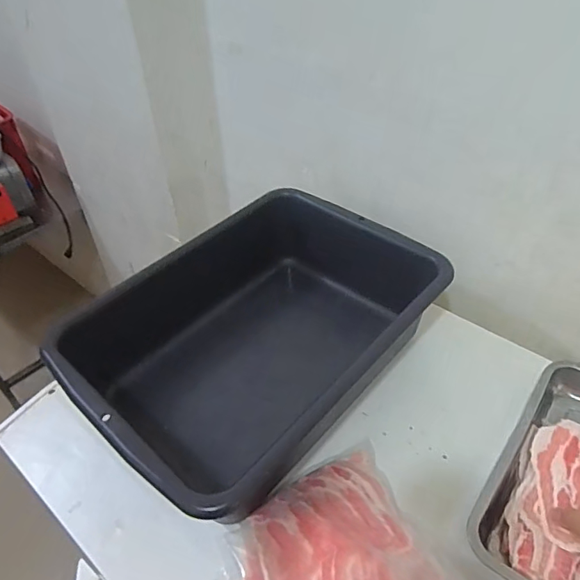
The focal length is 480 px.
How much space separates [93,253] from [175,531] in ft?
4.486

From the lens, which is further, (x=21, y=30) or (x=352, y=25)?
(x=21, y=30)

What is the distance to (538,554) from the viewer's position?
20.83 inches

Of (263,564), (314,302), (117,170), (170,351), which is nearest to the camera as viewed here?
(263,564)

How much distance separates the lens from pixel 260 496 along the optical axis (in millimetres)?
602

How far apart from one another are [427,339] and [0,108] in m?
1.555

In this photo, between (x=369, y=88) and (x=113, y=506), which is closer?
(x=113, y=506)

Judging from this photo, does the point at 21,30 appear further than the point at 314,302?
Yes

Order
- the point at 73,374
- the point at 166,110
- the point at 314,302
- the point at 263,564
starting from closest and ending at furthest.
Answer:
the point at 263,564 → the point at 73,374 → the point at 314,302 → the point at 166,110

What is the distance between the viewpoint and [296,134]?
38.94 inches

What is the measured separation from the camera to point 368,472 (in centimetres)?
60.8

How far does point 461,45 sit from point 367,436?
62.3cm

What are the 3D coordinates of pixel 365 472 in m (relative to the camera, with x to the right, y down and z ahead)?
(0.097, 0.233, 0.608)

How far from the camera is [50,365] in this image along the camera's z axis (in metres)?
0.618

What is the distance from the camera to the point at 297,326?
0.840m

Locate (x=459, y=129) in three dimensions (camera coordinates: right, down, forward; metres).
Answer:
(0.285, -0.270, 0.801)

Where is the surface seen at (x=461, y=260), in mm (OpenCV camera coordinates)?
(314, -53, 868)

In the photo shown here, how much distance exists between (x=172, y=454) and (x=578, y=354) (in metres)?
0.685

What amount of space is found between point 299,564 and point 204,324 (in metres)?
0.424

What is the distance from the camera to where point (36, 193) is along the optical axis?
1.493 m

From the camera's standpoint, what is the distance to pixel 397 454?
661mm

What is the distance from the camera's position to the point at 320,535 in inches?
19.87

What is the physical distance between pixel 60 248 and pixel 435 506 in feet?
4.967
